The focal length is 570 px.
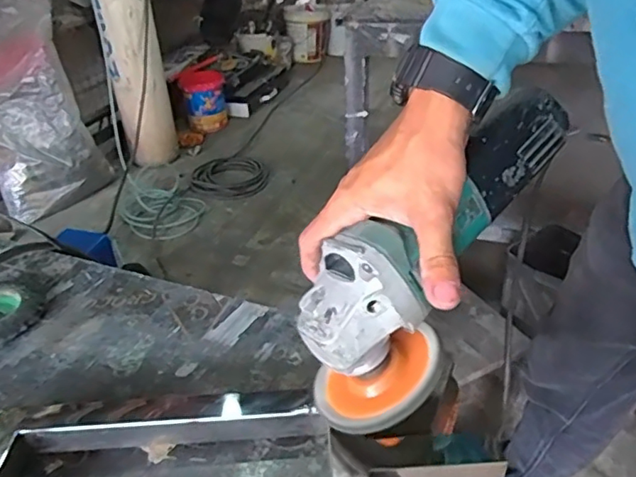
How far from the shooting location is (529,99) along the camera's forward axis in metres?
0.416

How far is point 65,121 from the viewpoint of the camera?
2.147 m

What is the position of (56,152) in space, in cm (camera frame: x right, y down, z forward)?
(-101.2, -33.4, 217.0)

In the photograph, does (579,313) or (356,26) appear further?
(356,26)

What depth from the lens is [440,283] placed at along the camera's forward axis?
35.0 centimetres

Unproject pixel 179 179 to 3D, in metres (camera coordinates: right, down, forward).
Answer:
(-0.597, -0.256, 2.437)

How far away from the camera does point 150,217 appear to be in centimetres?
211.2

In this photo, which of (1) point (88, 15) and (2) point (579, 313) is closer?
(2) point (579, 313)

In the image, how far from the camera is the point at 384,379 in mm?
388

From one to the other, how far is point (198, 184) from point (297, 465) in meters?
2.043

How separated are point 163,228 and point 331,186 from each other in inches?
28.91

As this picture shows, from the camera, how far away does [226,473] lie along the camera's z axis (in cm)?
40.3

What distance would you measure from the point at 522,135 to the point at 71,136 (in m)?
2.117

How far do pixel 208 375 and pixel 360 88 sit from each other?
107.5 cm

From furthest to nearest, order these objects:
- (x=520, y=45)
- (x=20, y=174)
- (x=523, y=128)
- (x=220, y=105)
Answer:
1. (x=220, y=105)
2. (x=20, y=174)
3. (x=523, y=128)
4. (x=520, y=45)

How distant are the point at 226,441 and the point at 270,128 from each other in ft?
8.418

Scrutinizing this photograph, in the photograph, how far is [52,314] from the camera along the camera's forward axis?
21.60 inches

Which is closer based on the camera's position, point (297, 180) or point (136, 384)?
point (136, 384)

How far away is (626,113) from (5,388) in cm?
49.9

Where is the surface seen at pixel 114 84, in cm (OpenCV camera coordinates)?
(-80.8, -61.1, 223.5)

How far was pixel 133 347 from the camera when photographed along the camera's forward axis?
0.509 m

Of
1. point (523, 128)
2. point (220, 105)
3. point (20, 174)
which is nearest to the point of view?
point (523, 128)

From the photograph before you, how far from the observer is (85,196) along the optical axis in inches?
90.43
